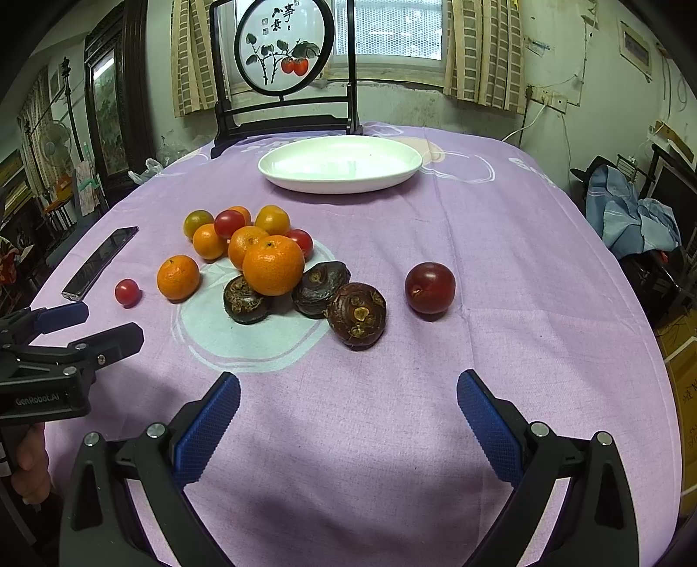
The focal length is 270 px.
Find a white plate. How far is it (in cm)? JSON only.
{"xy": [330, 164], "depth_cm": 41.7}
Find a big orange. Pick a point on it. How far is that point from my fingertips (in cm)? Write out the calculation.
Where the fingertips would meet: at (352, 371), depth ≈ 12.9 cm
Big orange: at (274, 264), depth ≈ 17.4 cm
Forward = object depth - fingertip depth = 17.4 - 12.9 = 4.5 cm
Right of the fingertips ≈ -5.1 cm
Down from the fingertips ≈ -5.8 cm
Total distance = √(forward² + right² + down²) = √(4.5² + (-5.1)² + (-5.8)²) = 8.9 cm
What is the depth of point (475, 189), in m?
0.346
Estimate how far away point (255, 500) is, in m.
0.111
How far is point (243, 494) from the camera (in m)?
0.113
